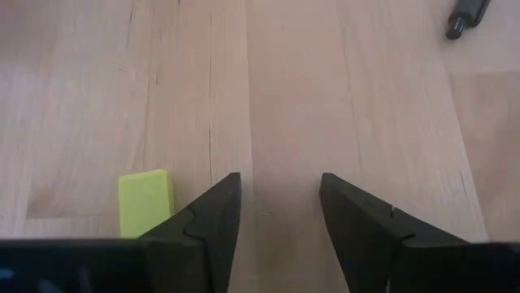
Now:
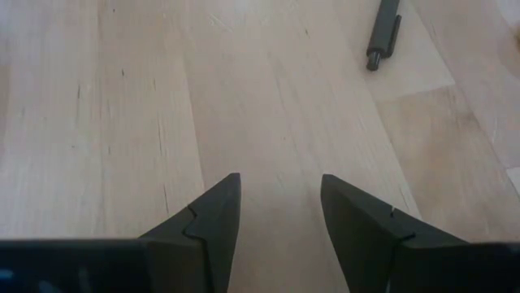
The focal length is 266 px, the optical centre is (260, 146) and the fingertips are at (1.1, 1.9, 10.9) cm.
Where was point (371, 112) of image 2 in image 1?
[442, 85]
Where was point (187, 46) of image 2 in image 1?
out of view
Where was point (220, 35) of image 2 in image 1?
out of view
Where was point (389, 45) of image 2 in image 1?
[479, 11]
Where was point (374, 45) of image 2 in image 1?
[461, 10]
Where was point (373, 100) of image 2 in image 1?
[446, 73]
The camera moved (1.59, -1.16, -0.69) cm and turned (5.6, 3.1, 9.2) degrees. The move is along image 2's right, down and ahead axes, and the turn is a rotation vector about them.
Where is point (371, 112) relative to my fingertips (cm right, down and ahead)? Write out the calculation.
Same point in image 1: (442, 85)
Lens distortion: small
With the camera's turn undone = (442, 85) rotated by (-5.6, -3.1, -9.2) degrees = (409, 88)
Disparity in x = 409 - 371 = 38 px
Pixels from centre = 409 - 260 = 149 px
Depth = (focal length * move right - pixels from centre * move ahead) / disparity = (266 * 1.59 - 149 * (-0.69)) / 38 = (422.94 - (-102.81)) / 38 = 525.75 / 38 = 13.8 cm
Right of the camera = (x - centre x) * depth / focal length = (371 - 260) * 13.8 / 266 = 5.8 cm
Down from the camera = (y - centre y) * depth / focal length = (112 - 146) * 13.8 / 266 = -1.8 cm
Offset = (right, down, depth) - fingertips = (5.8, -1.8, 13.8) - (1.1, 1.9, 10.9) = (4.7, -3.7, 2.9) cm
Would closing now pinch that exact spot? no
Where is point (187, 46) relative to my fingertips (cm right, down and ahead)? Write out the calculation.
Same point in image 1: out of view, so can't triangulate
Depth ~ 15.0 cm
Right of the camera = (x - centre x) * depth / focal length = (187 - 260) * 15.0 / 266 = -4.1 cm
Down from the camera = (y - centre y) * depth / focal length = (46 - 146) * 15.0 / 266 = -5.6 cm
Offset = (right, down, depth) - fingertips = (-4.1, -5.6, 15.0) - (1.1, 1.9, 10.9) = (-5.2, -7.5, 4.1) cm
Would closing now pinch that exact spot? no
